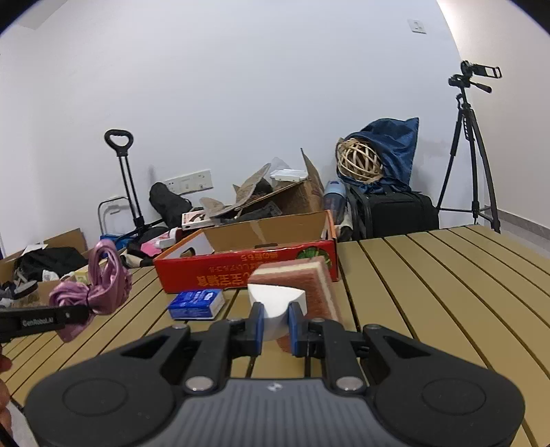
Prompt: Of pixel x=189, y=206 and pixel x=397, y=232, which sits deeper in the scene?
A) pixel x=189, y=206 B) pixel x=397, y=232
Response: A

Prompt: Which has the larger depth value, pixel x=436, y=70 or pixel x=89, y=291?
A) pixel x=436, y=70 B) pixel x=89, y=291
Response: A

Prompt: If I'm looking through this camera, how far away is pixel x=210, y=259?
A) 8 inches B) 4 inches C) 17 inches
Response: C

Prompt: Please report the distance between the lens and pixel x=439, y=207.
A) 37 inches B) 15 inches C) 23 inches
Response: A

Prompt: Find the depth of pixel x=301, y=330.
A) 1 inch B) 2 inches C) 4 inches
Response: C

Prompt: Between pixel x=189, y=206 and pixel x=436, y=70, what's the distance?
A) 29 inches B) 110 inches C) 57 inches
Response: C

